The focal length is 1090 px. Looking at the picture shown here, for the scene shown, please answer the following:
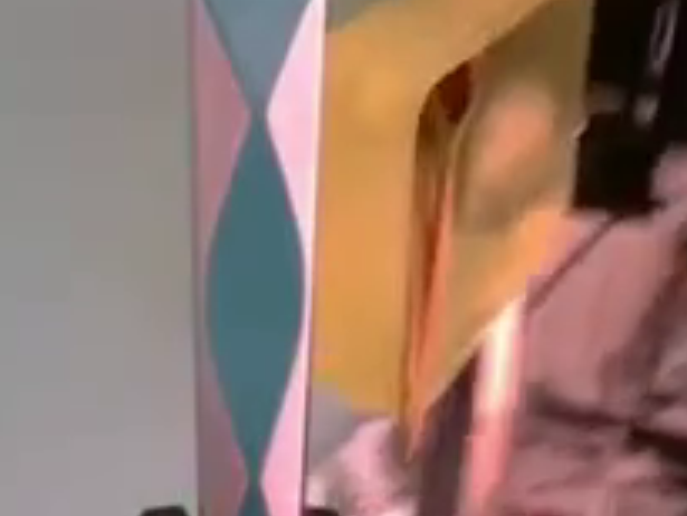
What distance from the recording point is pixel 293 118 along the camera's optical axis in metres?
0.077

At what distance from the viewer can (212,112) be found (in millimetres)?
77

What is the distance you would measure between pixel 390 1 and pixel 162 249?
0.167 meters

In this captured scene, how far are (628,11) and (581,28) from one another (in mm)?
19

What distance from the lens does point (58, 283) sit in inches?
12.02

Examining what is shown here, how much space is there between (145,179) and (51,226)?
46 millimetres

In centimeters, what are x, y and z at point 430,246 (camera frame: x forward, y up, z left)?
(42.3, 0.3, -3.0)

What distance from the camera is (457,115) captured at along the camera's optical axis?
462 mm

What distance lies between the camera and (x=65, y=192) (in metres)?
0.300

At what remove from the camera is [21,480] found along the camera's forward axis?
0.999ft

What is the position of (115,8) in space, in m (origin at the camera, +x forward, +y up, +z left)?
(0.307, 0.069, 0.064)

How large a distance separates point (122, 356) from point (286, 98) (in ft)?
0.907

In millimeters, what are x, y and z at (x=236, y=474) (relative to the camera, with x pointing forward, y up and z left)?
(81, -16, 8)

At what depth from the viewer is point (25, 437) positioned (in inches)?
11.92

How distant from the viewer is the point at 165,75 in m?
0.336

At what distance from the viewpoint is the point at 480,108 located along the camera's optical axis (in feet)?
1.656
